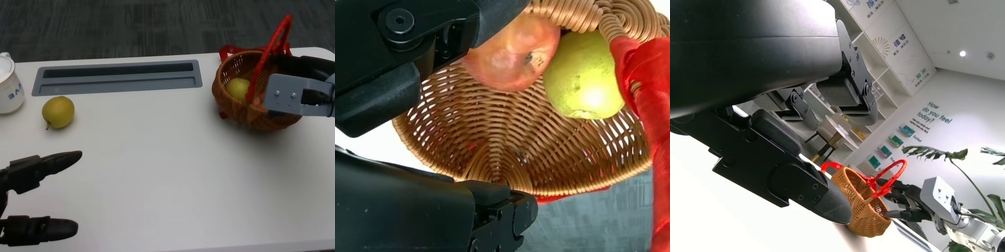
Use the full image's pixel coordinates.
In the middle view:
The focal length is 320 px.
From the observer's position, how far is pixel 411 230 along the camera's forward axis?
0.067 m

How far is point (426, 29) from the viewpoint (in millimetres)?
77

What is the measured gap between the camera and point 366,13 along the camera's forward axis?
72 millimetres

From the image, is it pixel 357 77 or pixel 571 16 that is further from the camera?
pixel 571 16

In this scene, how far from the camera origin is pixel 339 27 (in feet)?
0.226

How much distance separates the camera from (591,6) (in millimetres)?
164

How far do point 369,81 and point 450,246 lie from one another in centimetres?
4.5

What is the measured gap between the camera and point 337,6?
71 mm

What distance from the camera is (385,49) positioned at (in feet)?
0.236

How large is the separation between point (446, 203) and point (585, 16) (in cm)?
12.8

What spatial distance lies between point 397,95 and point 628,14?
5.71 inches

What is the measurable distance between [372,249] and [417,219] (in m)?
0.012

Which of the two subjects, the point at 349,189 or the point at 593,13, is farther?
the point at 593,13

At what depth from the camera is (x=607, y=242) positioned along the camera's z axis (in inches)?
99.80

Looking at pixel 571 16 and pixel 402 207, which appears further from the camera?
pixel 571 16

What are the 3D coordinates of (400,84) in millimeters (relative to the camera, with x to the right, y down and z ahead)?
(-25, -10, 75)

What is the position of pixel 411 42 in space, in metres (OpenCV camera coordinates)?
(-0.022, -0.020, 0.075)
